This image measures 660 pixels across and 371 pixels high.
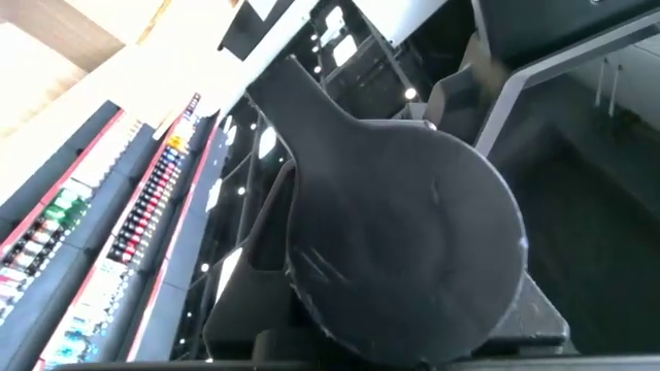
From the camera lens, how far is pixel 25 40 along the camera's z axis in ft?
2.687

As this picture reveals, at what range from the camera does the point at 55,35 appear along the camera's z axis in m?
0.885

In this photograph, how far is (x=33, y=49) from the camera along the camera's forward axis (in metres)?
0.827

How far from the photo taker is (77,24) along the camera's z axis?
87.3 cm
